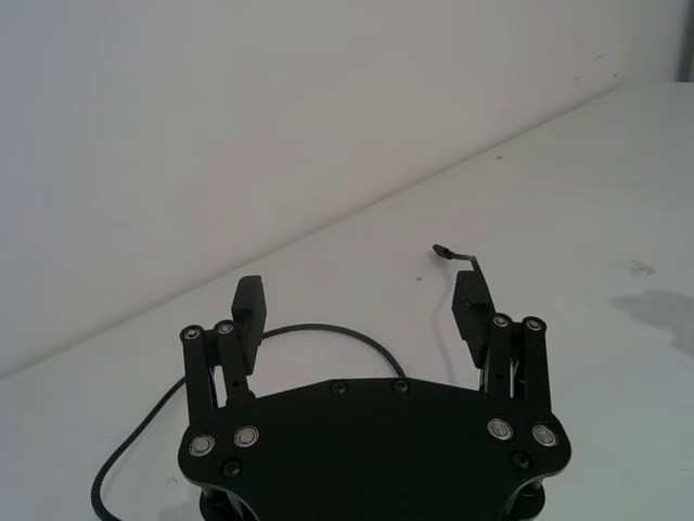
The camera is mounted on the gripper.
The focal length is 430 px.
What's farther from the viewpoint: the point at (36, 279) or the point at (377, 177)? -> The point at (377, 177).
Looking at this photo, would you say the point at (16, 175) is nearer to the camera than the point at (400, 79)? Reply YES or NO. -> YES.
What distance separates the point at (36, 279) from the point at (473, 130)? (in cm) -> About 55.2 centimeters.
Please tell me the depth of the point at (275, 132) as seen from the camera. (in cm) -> About 46.2 centimeters.
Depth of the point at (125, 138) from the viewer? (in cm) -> About 39.7 centimeters.
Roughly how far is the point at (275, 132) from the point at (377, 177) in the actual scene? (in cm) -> About 15.3 centimeters.
